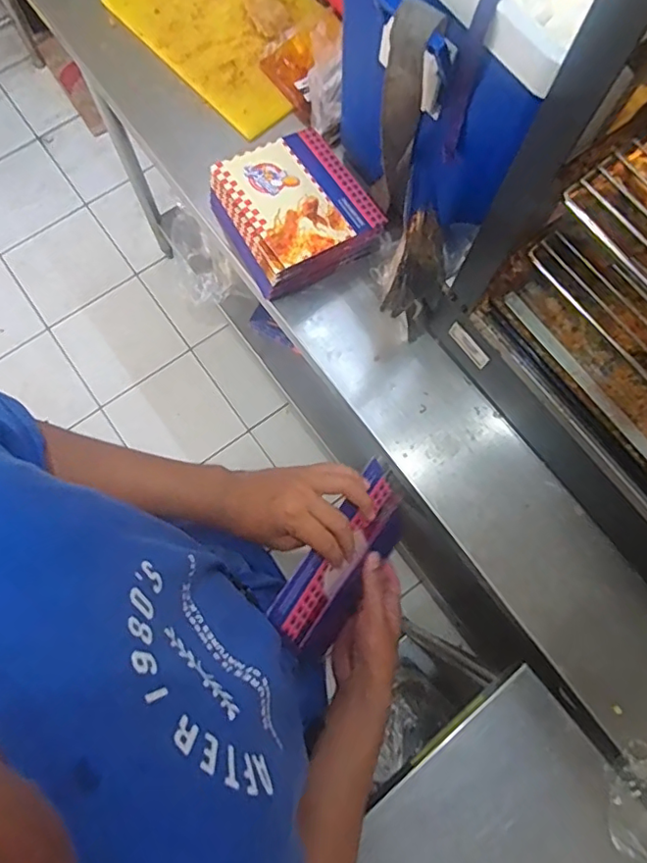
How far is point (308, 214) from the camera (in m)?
0.70
